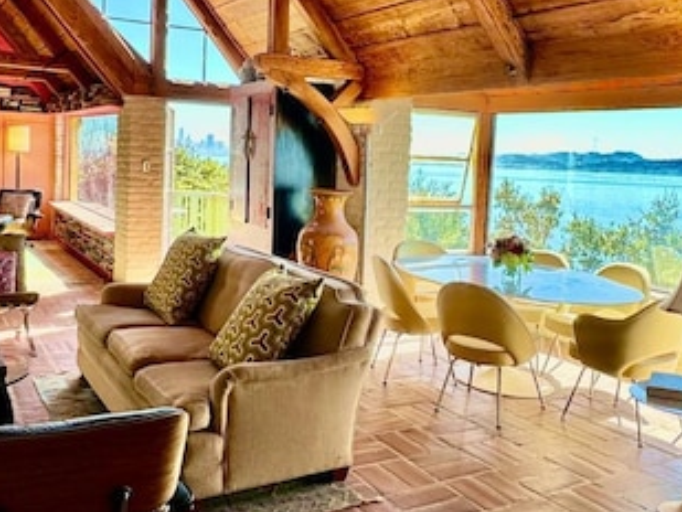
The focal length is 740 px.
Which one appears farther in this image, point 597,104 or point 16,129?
point 16,129

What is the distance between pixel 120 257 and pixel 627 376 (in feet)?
17.9

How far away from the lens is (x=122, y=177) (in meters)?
7.83

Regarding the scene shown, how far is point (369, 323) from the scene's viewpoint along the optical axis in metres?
3.50

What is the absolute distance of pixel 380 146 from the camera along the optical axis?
21.6 ft

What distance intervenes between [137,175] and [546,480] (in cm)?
557

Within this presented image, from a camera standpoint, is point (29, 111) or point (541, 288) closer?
point (541, 288)

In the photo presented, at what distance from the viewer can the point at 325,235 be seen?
20.7 ft

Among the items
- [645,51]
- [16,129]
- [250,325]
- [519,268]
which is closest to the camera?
[250,325]

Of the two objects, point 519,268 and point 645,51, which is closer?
point 645,51

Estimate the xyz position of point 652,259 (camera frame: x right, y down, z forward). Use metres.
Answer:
(2.67, 0.02, 6.29)

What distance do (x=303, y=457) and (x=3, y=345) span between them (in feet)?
10.9

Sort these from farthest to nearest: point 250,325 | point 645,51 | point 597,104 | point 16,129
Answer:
point 16,129 → point 597,104 → point 645,51 → point 250,325

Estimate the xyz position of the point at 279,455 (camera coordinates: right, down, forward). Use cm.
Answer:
(-27, 86, 332)

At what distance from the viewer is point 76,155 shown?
1184cm

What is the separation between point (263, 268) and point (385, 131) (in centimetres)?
281

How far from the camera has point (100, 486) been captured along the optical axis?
6.33ft

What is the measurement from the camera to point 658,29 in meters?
3.90

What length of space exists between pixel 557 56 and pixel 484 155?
2.99 metres

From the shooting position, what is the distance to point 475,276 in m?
5.29

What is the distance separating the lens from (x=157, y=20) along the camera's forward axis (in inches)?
301

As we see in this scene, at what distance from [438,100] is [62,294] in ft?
14.4

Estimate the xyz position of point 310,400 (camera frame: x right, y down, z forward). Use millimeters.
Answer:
(-134, 632, 3340)
